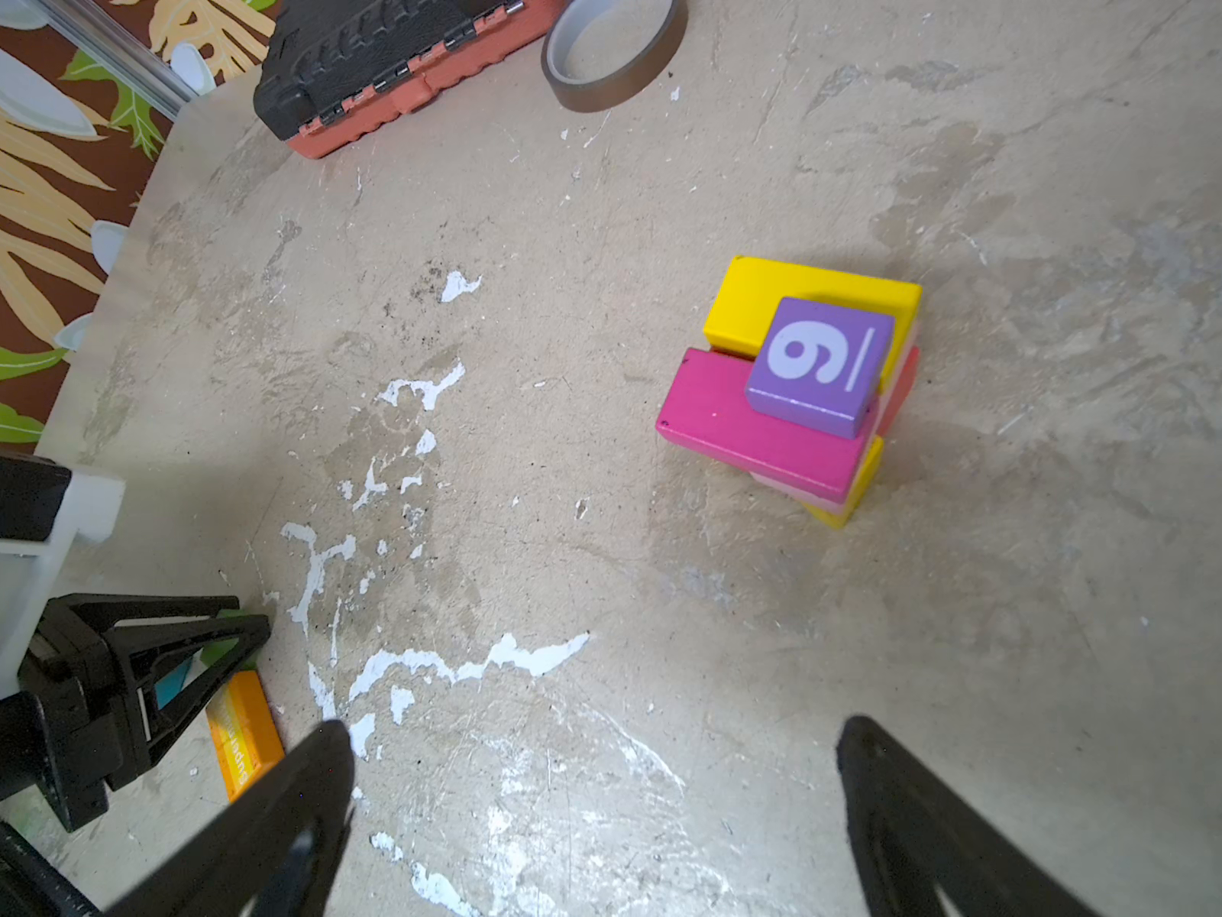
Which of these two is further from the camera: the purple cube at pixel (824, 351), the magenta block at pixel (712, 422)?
the magenta block
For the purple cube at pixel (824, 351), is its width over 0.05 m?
no
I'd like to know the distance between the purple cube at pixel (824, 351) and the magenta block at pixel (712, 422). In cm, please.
3.8 cm
